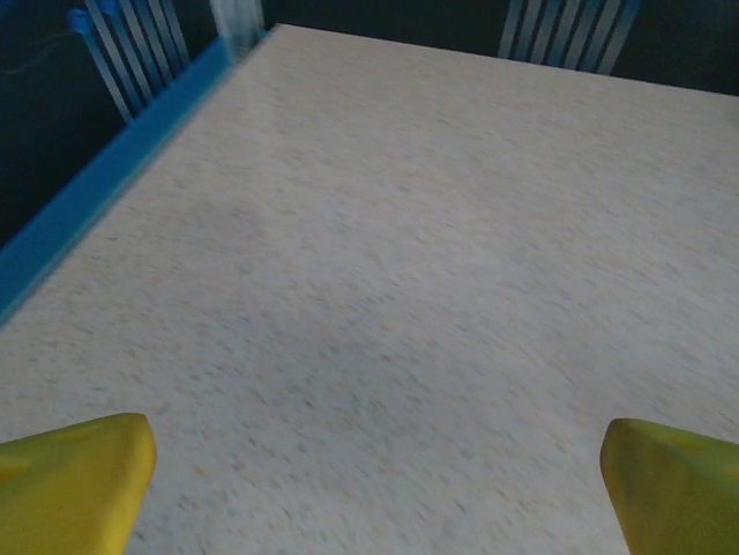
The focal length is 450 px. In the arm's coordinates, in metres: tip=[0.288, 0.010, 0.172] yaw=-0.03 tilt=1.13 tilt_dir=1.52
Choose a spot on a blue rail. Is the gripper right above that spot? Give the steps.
Blue rail: at (105, 198)
Going straight down, the gripper lands at: (363, 547)
Offset right in the image ≈ -0.231 m
Offset up in the image ≈ 0.261 m
Image right, in the arm's axes = (cos(yaw), sin(yaw)) = (cos(-0.03), sin(-0.03)) = (1.000, -0.030)
Image up, in the arm's axes = (-sin(yaw), cos(yaw)) = (0.030, 1.000)
Move = offset right · image right + offset up · image up = -0.231 · (1.000, -0.030) + 0.261 · (0.030, 1.000) = (-0.223, 0.268) m
Target = tip + move = (0.288, 0.010) + (-0.223, 0.268) = (0.065, 0.278) m
Length of the move = √((-0.223)² + 0.268²) = 0.349 m
Lined up (within 0.02 m)? 0.349 ≥ 0.02, so no
